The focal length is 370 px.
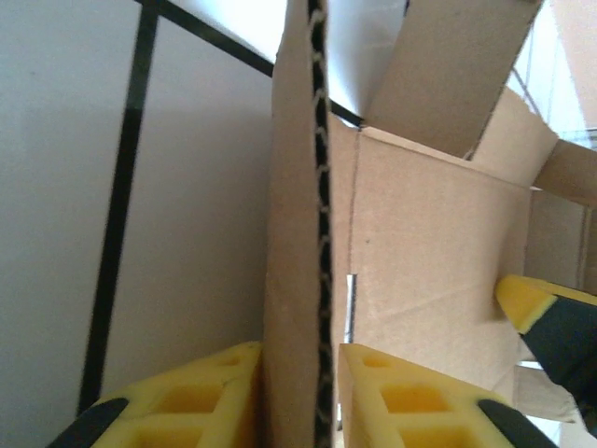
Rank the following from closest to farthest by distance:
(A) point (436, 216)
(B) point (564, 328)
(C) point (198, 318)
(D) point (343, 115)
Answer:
(C) point (198, 318)
(D) point (343, 115)
(A) point (436, 216)
(B) point (564, 328)

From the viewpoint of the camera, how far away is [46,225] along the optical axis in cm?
6.4

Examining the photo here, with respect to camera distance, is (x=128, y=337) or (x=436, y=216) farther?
(x=436, y=216)

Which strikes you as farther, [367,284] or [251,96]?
[367,284]

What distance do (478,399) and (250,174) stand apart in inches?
2.77

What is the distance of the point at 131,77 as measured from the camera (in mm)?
73

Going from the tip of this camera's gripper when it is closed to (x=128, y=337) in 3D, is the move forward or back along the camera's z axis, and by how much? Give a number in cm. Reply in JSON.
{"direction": "back", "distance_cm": 1.7}

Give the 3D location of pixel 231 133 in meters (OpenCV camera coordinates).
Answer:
(-0.016, -0.023, 0.091)

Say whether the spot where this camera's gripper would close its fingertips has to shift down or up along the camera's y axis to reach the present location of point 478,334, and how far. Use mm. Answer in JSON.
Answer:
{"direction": "down", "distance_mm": 38}

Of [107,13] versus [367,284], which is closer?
[107,13]

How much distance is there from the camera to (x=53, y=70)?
0.063 m

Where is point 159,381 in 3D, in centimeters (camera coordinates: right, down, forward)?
(-2.6, 3.0, 7.1)

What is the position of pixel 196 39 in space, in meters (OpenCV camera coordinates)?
(-0.023, -0.042, 0.082)

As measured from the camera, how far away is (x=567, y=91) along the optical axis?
43.1 centimetres

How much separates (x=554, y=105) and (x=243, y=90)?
0.416m

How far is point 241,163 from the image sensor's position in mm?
94

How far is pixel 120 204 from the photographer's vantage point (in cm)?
7.3

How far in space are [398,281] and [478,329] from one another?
0.123 metres

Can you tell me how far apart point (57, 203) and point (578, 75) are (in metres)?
0.619

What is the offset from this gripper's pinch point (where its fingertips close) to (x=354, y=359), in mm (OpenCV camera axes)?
(11, -5, -13)

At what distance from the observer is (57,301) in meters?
0.066

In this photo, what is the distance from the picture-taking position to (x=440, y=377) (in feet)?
0.238

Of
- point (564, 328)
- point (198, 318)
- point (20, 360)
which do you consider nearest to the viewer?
point (20, 360)

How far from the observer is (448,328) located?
204mm

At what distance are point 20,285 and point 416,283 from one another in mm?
150

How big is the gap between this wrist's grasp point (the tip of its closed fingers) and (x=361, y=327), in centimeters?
5.1
